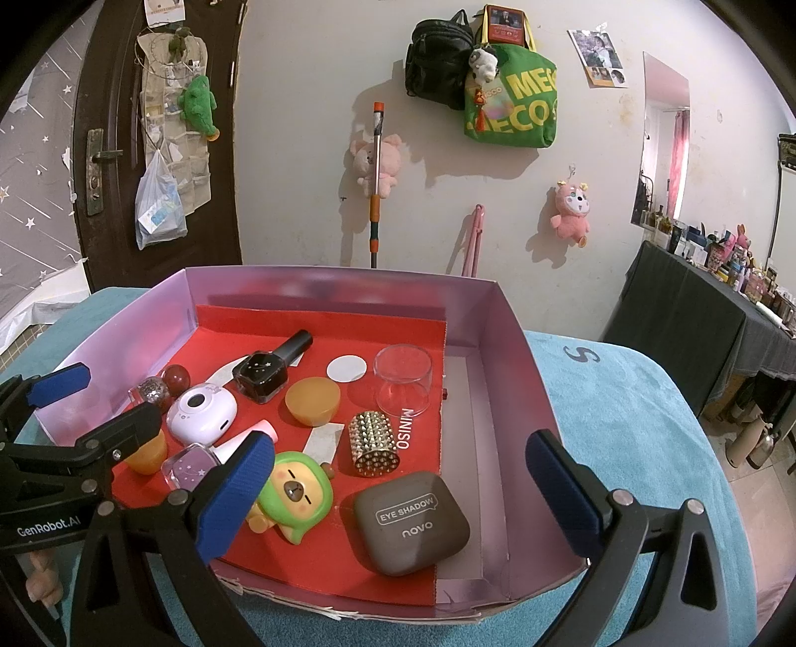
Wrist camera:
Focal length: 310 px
Query: With respect to the picture, does the pink box at (518, 556) head down or up to reach the studded gold block at (374, 450)?
A: up
B: down
Result: A
Query: To reach the studded gold block at (374, 450), which way would the pink box at (518, 556) need to slide across the image, right or left?
A: right
B: left
Result: B
Query: Is the studded gold block at (374, 450) narrow enough for a parallel gripper with a 1 cm stroke?
A: No
B: Yes
Result: A
